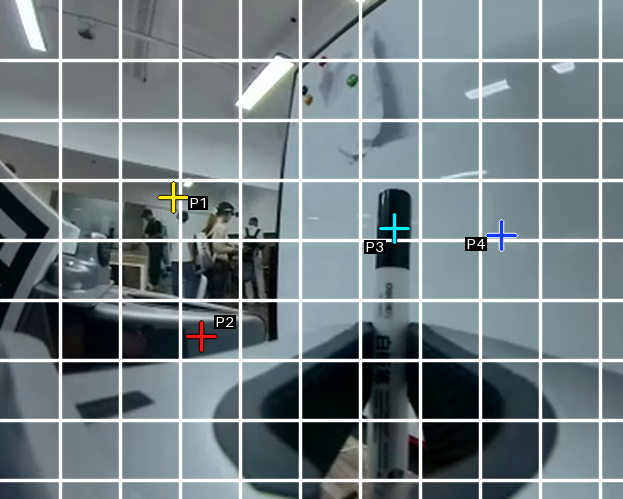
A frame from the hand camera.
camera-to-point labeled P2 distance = 15.1 cm
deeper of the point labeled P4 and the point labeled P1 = The point labeled P1
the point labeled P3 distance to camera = 11.4 cm
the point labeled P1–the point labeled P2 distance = 523.6 cm
